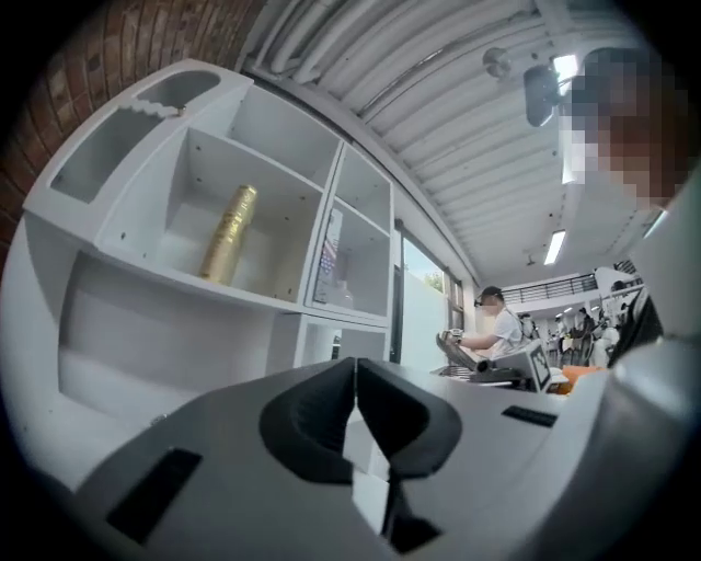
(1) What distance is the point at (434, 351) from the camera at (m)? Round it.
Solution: approximately 2.2 metres
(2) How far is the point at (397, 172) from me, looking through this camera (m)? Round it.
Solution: approximately 1.4 metres
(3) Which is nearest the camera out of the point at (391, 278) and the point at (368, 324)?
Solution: the point at (368, 324)
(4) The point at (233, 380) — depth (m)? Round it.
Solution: approximately 0.4 metres
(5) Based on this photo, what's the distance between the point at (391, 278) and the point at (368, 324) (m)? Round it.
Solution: approximately 0.2 metres
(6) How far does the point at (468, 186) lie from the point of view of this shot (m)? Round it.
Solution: approximately 1.6 metres
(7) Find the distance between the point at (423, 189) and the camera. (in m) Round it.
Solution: approximately 1.7 metres
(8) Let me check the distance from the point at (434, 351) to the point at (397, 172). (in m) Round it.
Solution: approximately 2.4 metres
